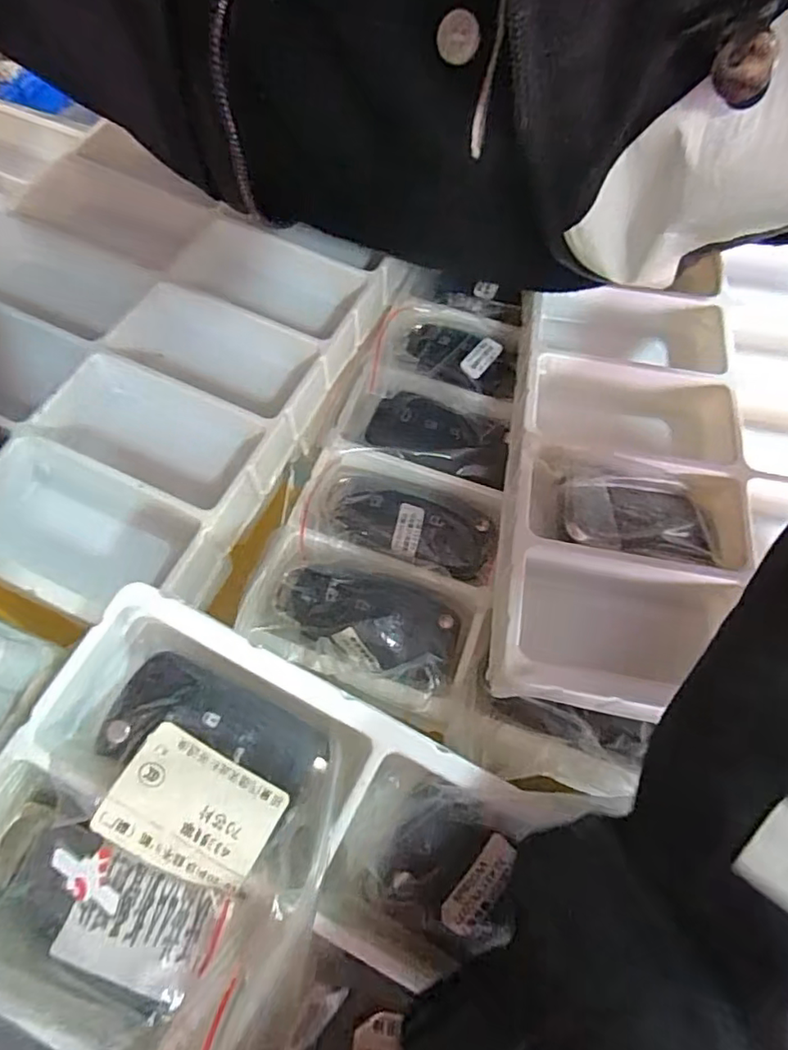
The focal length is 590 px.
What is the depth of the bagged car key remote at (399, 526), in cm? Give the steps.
Edges: (313, 483), (497, 546)
Real size ≈ 8.2 cm
Apparent size = √((497 - 313)² + (546 - 483)²) = 194 px
Distance = focal length × real size / apparent size = 590 × 8.2 / 194 = 24.9 cm
